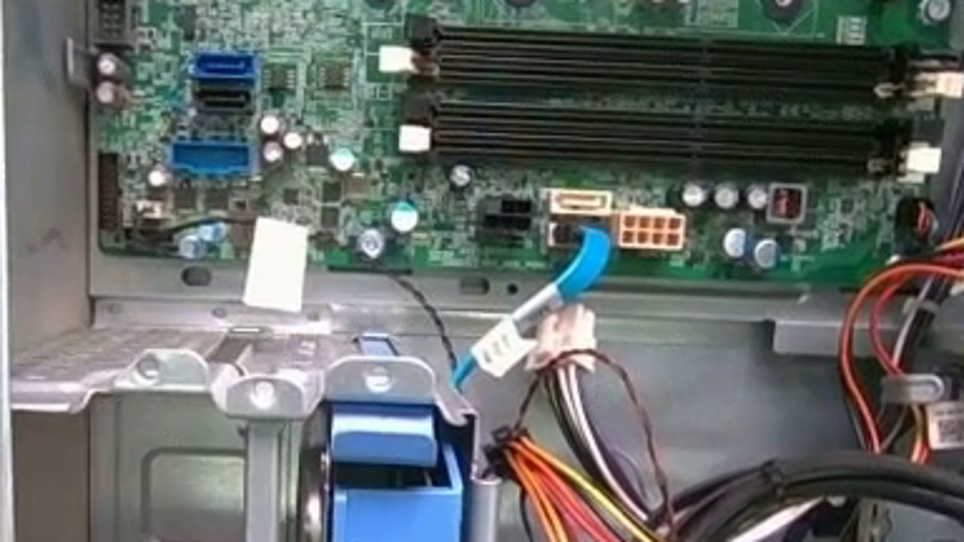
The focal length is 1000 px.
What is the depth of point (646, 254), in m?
0.30
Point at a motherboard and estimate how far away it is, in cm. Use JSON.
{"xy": [445, 38], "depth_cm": 28.1}
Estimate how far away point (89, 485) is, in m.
0.32
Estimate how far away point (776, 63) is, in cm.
28.4
